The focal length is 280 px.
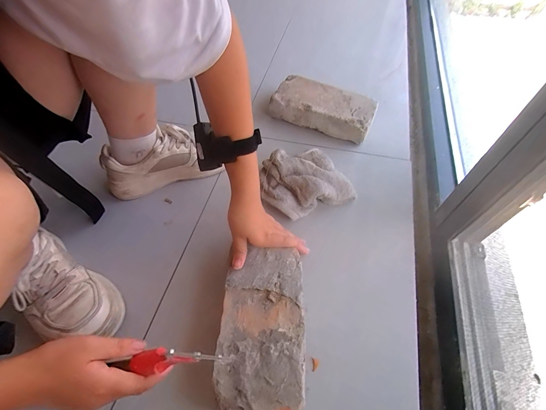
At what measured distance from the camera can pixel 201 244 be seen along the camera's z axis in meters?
0.576

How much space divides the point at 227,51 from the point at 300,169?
274mm

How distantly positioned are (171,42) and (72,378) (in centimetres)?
33.8

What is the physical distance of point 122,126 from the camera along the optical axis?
0.435 meters

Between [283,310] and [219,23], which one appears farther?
[283,310]

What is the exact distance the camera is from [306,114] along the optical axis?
2.104 feet

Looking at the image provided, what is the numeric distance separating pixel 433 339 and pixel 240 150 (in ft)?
1.715

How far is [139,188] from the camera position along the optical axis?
0.558m

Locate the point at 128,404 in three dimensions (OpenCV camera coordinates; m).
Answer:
(-0.212, 0.292, 0.406)

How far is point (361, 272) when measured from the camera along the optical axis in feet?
1.719

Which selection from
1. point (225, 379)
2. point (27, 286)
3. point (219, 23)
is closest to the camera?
point (219, 23)

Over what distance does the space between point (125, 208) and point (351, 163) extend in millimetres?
505

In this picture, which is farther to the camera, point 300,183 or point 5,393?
point 300,183

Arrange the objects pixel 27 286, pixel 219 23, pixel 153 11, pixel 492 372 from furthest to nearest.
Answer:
1. pixel 492 372
2. pixel 27 286
3. pixel 219 23
4. pixel 153 11

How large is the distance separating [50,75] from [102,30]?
157 millimetres

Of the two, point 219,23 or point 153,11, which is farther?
point 219,23

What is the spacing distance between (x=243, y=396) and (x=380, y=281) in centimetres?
29.7

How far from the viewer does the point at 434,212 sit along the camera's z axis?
0.666 m

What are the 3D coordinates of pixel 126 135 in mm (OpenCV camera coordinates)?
(-241, -114, 457)

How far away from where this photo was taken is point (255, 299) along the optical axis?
15.83 inches

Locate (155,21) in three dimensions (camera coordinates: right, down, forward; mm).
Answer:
(-105, -163, 247)

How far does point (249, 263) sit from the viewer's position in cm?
43.1

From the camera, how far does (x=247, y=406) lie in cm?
32.8
